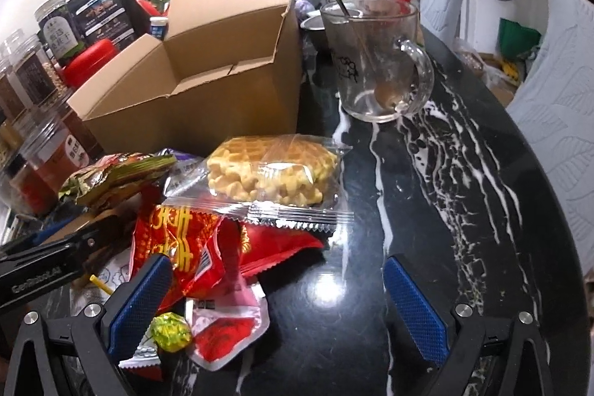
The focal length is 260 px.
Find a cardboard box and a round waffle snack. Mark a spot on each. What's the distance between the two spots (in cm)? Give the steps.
Cardboard box: at (187, 108), depth ≈ 20.1 cm
Round waffle snack: at (277, 170), depth ≈ 14.8 cm
Offset in the image plane ≈ 9.4 cm
Depth offset = 20.1 - 14.8 = 5.3 cm
Total distance = √(offset in the image plane² + depth offset²) = √(9.4² + 5.3²) = 10.8 cm
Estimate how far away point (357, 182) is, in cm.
19.5
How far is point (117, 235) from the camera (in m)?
0.161
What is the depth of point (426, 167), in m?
0.187
